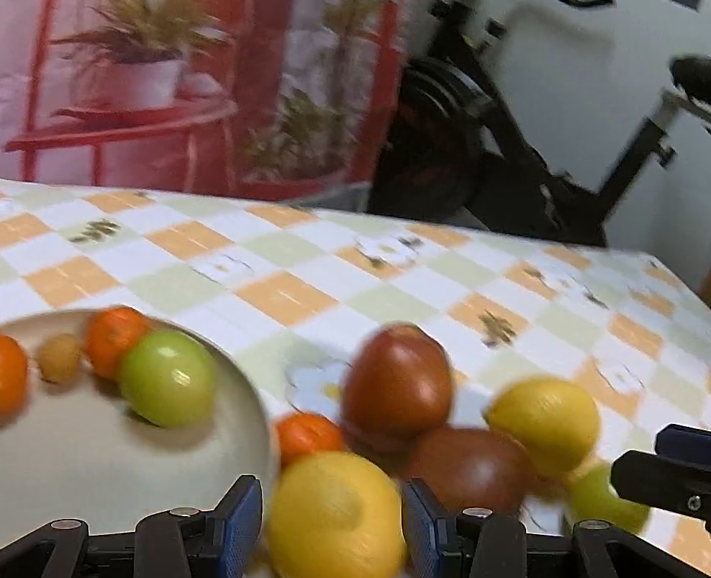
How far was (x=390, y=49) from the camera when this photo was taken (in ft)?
4.106

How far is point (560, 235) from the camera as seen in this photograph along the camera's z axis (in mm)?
1300

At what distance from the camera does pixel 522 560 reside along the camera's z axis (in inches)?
3.16

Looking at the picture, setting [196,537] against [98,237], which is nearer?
[196,537]

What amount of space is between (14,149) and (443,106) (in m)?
1.055

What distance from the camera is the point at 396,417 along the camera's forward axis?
0.251 m

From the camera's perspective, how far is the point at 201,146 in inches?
38.55

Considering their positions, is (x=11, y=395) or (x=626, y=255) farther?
(x=626, y=255)

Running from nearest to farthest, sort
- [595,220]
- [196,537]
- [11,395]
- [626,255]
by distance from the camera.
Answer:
[196,537]
[11,395]
[626,255]
[595,220]

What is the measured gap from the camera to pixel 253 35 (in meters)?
0.945

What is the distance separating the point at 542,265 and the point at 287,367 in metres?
0.327

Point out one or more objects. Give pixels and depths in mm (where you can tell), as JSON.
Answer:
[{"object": "green fruit", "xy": [603, 499]}, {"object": "red apple", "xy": [398, 389], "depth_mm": 254}, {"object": "green apple", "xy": [168, 378], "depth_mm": 236}, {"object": "lemon", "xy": [337, 527], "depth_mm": 175}, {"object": "brown fruit", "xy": [473, 470], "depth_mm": 208}]

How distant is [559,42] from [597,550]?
1610mm

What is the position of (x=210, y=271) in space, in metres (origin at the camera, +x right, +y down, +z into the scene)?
(-0.108, -0.014, 0.394)

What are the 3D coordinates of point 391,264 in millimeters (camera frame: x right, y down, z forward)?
(30, -21, 463)

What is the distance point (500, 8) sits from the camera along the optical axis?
4.775 feet

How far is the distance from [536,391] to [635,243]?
1.367 meters

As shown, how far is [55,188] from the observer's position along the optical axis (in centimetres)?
48.3
